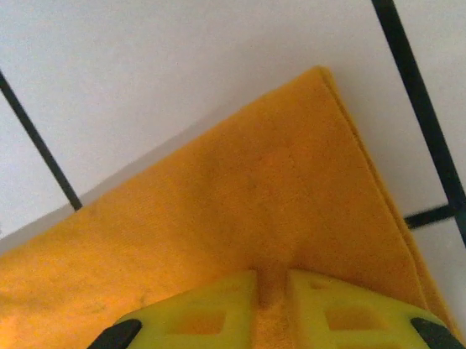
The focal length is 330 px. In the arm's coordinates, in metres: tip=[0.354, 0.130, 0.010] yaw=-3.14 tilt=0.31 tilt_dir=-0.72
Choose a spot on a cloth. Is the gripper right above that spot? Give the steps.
Cloth: pixel (279, 190)
Where the gripper would land: (275, 285)
Gap right in the picture ≈ 0.002 m
Gap up in the picture ≈ 0.029 m
Picture right, in the arm's axes = (cos(yaw), sin(yaw)) = (cos(-3.14), sin(-3.14)) = (-1.000, -0.002)
Picture up, in the arm's axes = (-sin(yaw), cos(yaw)) = (0.002, -1.000)
Move = gap right × picture right + gap up × picture up = 0.002 × (-1.000, -0.002) + 0.029 × (0.002, -1.000) = (-0.002, -0.029) m
New position = tip + move = (0.354, 0.130) + (-0.002, -0.029) = (0.352, 0.101) m
Distance to move = √((-0.002)² + (-0.029)²) = 0.029 m
Lined up (within 0.02 m)? 0.029 ≥ 0.02, so no
